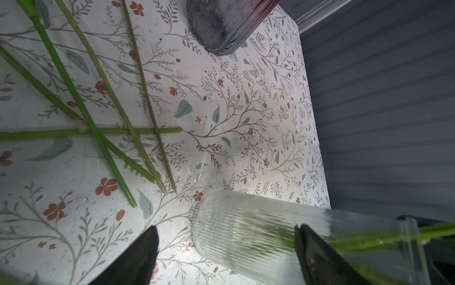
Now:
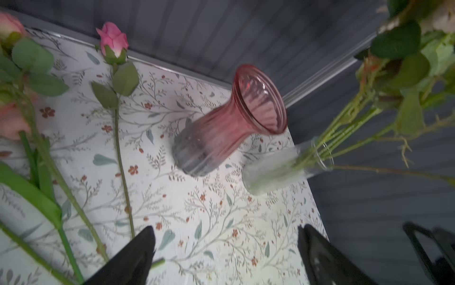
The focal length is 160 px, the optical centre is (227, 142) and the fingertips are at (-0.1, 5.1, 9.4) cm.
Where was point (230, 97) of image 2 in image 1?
out of view
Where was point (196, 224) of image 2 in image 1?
[214, 107]
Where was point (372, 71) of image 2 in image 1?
out of view
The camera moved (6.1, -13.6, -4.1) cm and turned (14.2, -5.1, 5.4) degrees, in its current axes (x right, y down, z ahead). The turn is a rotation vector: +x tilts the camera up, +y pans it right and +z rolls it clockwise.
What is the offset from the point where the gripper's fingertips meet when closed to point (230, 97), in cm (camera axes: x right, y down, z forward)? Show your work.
In image 1: out of view, so can't triangulate
Estimated depth: about 21.0 cm
Right of the camera: about 0.4 cm
Down from the camera: about -5.6 cm
Offset = (right, down, depth) - fingertips = (0.4, -5.6, 21.0) - (-0.1, 5.1, 9.4) = (0.5, -10.7, 11.6) cm
Is that point where the fingertips would close? no
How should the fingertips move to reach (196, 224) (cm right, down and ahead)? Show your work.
In image 1: (214, 107)
Lens distortion: small, but non-square pixels can throw off triangulation
Estimated depth: about 31.2 cm
Right of the camera: about -6.1 cm
Down from the camera: about 15.0 cm
Offset = (right, down, depth) - fingertips = (-6.1, 15.0, 31.2) - (-0.1, 5.1, 9.4) = (-6.0, 9.9, 21.8) cm
Is that point where the fingertips would close? no
